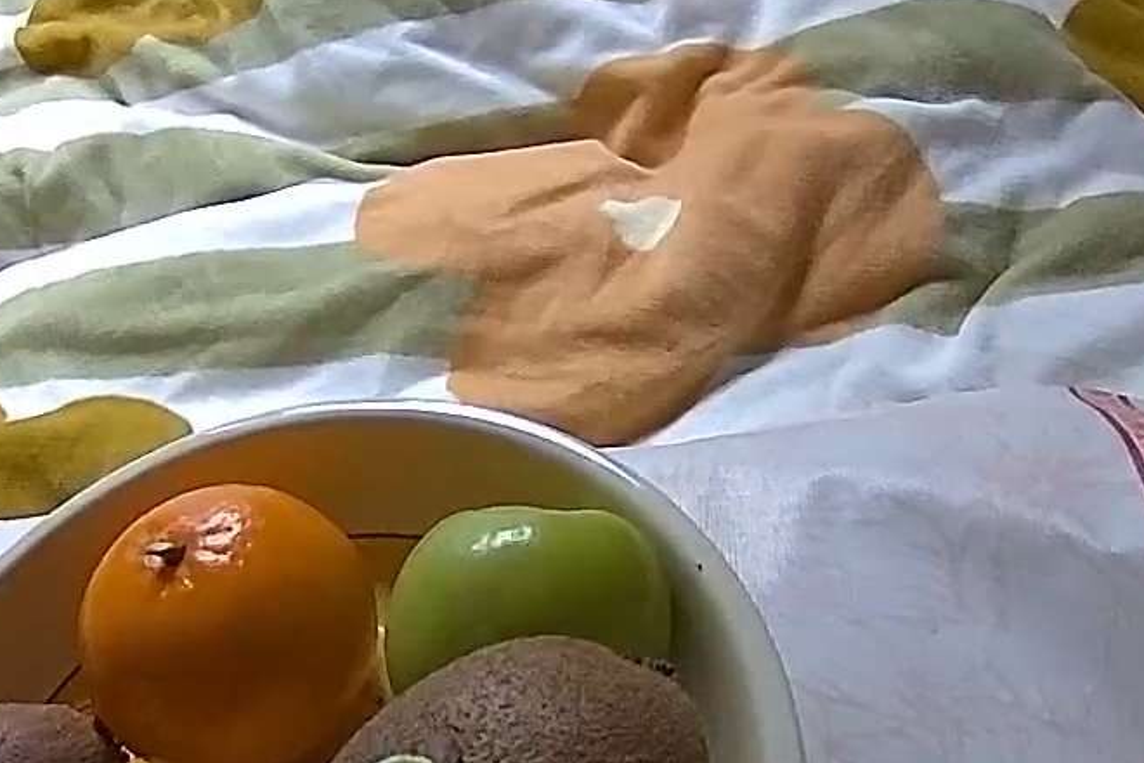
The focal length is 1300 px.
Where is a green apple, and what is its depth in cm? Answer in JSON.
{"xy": [498, 574], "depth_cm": 22.9}
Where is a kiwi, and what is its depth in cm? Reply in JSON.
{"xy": [576, 755], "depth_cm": 12.7}
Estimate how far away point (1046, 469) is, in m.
0.273
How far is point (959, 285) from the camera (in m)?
0.548
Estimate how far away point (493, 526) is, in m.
0.236
